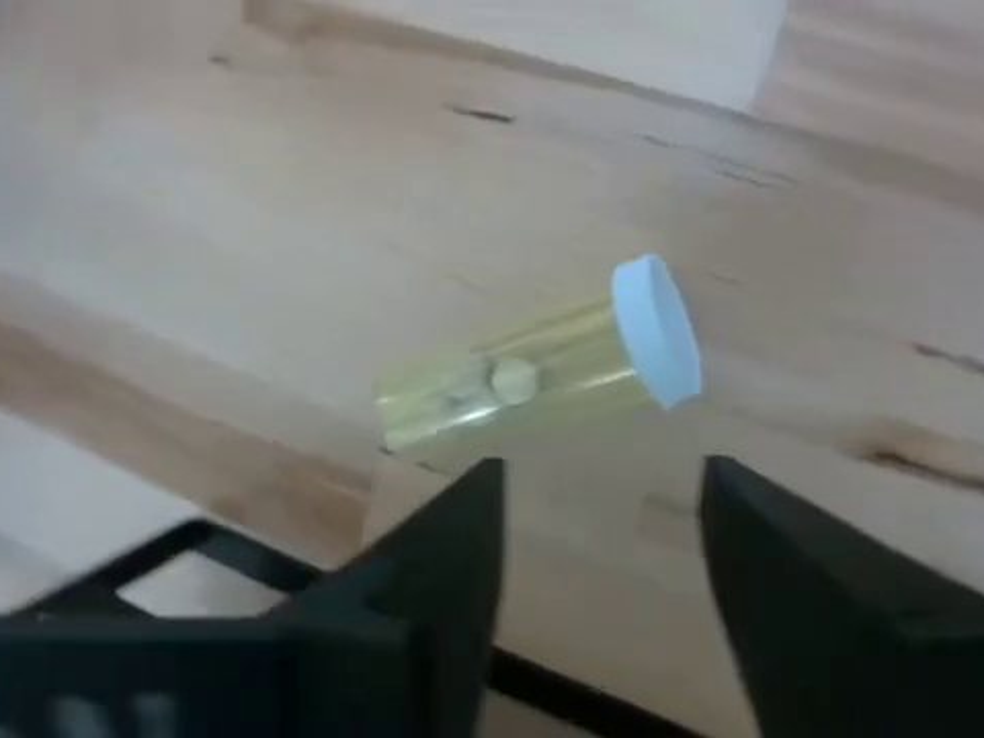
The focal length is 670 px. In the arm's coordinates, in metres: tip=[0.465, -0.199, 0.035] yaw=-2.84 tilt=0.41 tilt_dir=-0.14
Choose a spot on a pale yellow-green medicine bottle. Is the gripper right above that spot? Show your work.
Pale yellow-green medicine bottle: pixel (601, 359)
Where the gripper would land: (648, 432)
Offset right in the image ≈ -0.010 m
Offset up in the image ≈ 0.016 m
Image right, in the arm's axes = (cos(yaw), sin(yaw)) = (cos(-2.84), sin(-2.84)) = (-0.955, -0.297)
Image up, in the arm's axes = (-sin(yaw), cos(yaw)) = (0.297, -0.955)
Move = offset right × image right + offset up × image up = -0.010 × (-0.955, -0.297) + 0.016 × (0.297, -0.955) = (0.014, -0.012) m
New position = tip + move = (0.465, -0.199) + (0.014, -0.012) = (0.479, -0.211) m
Distance to move = √(0.014² + (-0.012)²) = 0.018 m
Lined up (within 0.02 m)? 0.018 < 0.02, so yes
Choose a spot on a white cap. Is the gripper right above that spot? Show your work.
White cap: pixel (654, 329)
Where the gripper would land: (648, 432)
Offset right in the image ≈ 0.005 m
Offset up in the image ≈ 0.025 m
Image right, in the arm's axes = (cos(yaw), sin(yaw)) = (cos(-2.84), sin(-2.84)) = (-0.955, -0.297)
Image up, in the arm's axes = (-sin(yaw), cos(yaw)) = (0.297, -0.955)
Move = offset right × image right + offset up × image up = 0.005 × (-0.955, -0.297) + 0.025 × (0.297, -0.955) = (0.003, -0.025) m
New position = tip + move = (0.465, -0.199) + (0.003, -0.025) = (0.468, -0.224) m
Distance to move = √(0.003² + (-0.025)²) = 0.025 m
Lined up (within 0.02 m)? 0.025 ≥ 0.02, so no
